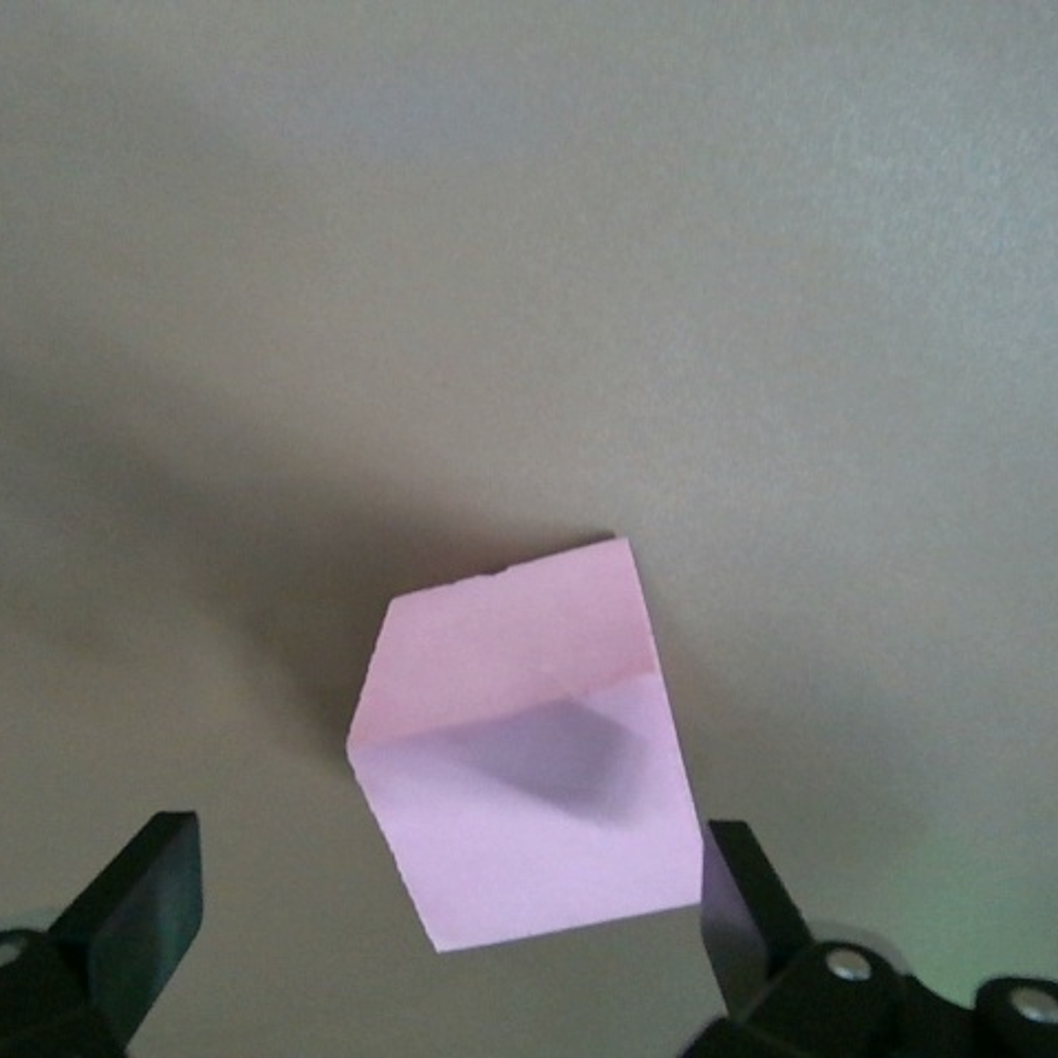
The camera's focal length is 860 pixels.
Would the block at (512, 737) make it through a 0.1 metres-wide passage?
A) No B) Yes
B

